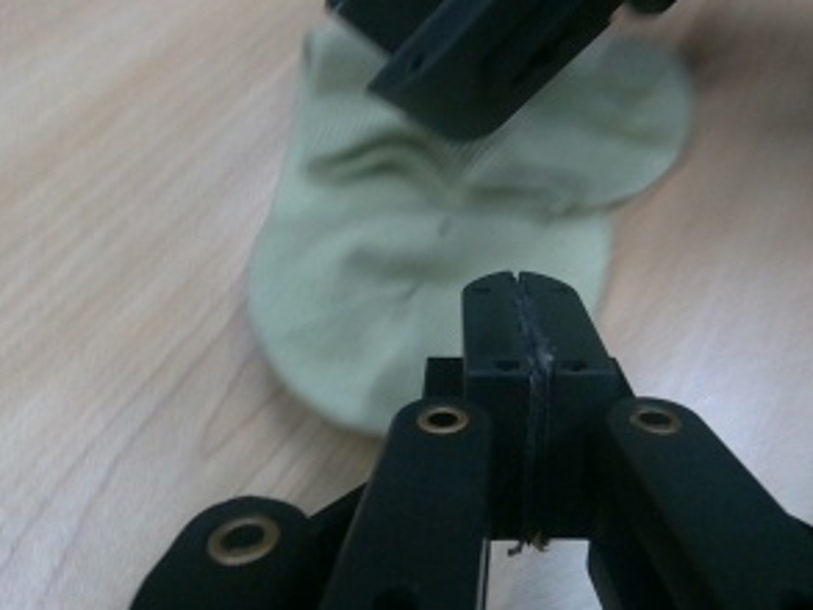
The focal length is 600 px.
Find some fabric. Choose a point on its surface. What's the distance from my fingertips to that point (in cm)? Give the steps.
Where the fingertips would meet: pixel (509, 345), depth ~ 11.4 cm
Fabric: pixel (412, 214), depth ~ 13.0 cm
Forward = object depth - fingertip depth = 13.0 - 11.4 = 1.6 cm
Right of the fingertips ~ -2.0 cm
Down from the fingertips ~ -2.7 cm
Total distance = sqrt(forward**2 + right**2 + down**2) = sqrt(1.6**2 + (-2.0)**2 + (-2.7)**2) = 3.7 cm
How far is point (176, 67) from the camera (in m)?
0.159
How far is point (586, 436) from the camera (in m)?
0.075
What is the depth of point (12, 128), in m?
0.143
